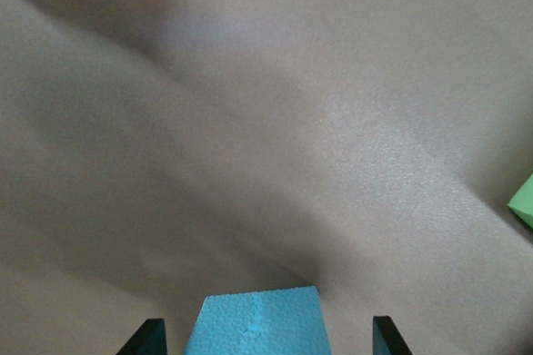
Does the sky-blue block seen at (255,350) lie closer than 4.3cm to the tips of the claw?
Yes
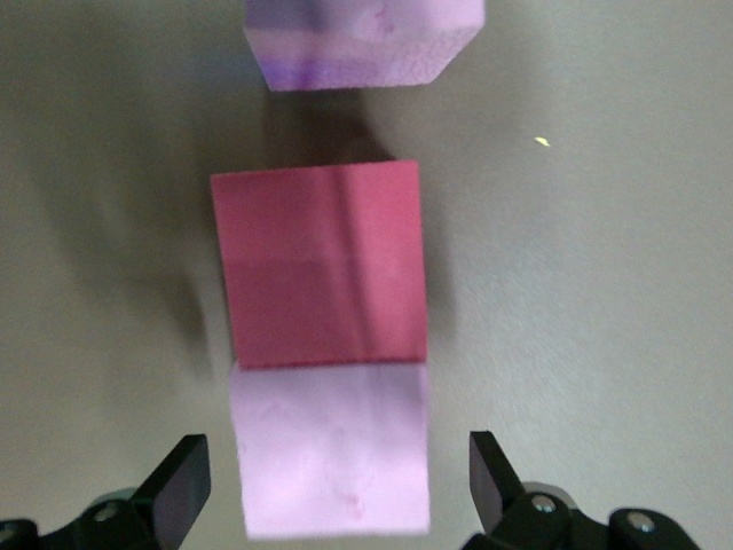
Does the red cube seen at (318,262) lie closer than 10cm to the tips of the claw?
Yes
